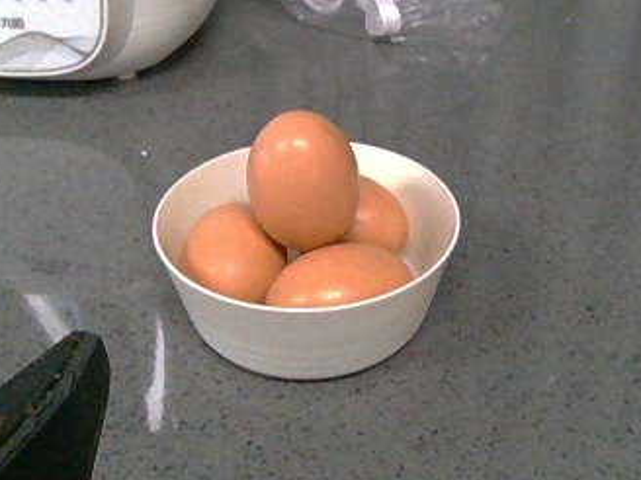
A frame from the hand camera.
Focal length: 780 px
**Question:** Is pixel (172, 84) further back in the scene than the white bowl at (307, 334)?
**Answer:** yes

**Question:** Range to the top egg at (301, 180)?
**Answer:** ~278 millimetres

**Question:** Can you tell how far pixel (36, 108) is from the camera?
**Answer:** ~490 millimetres

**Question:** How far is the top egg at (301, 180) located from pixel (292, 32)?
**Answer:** ~356 millimetres

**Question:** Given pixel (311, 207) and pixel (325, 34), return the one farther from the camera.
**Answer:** pixel (325, 34)

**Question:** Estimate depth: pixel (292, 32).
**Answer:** ~603 millimetres

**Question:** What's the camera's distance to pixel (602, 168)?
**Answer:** ~418 millimetres

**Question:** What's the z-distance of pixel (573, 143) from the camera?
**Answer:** ~445 millimetres

